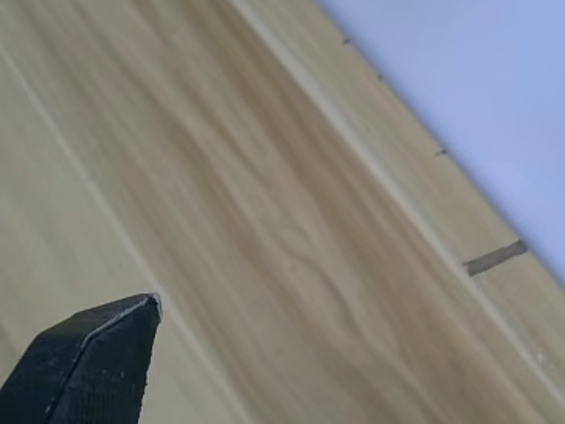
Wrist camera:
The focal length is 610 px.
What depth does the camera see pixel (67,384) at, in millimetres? 68 mm
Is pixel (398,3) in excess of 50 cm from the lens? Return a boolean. False
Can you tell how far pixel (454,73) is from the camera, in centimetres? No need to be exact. 36 cm
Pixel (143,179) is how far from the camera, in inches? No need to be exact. 13 in
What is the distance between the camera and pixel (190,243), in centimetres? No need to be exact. 32 cm
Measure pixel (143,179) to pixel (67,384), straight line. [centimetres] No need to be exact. 27 cm
